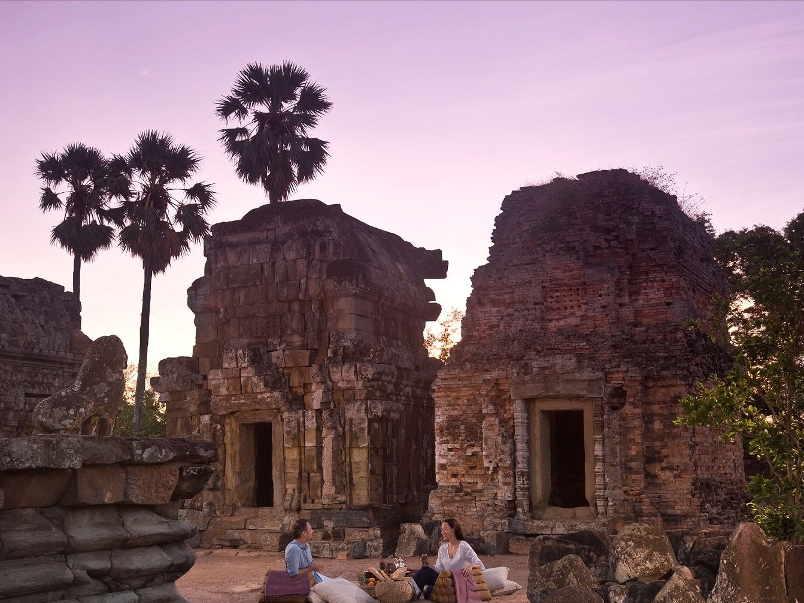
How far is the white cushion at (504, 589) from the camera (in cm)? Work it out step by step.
Opposite edges: (492, 596), (517, 582)
Physical span ~ 34.3 cm
Span in the image = sqrt((517 - 492)**2 + (596 - 582)**2) = 29 px
Focal length ~ 890 px
Distance = focal length * physical span / span in the image = 890 * 34.3 / 29 = 1052.7 cm
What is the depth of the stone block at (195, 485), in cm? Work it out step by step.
Opposite edges: (171, 499), (213, 467)
Physical span ~ 36.2 cm
Span in the image = sqrt((213 - 171)**2 + (499 - 467)**2) = 53 px
Distance = focal length * physical span / span in the image = 890 * 36.2 / 53 = 607.9 cm
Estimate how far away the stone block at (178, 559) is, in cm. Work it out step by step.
Opposite edges: (173, 542), (184, 573)
Physical span ~ 22.8 cm
Span in the image = sqrt((184 - 173)**2 + (573 - 542)**2) = 33 px
Distance = focal length * physical span / span in the image = 890 * 22.8 / 33 = 614.9 cm
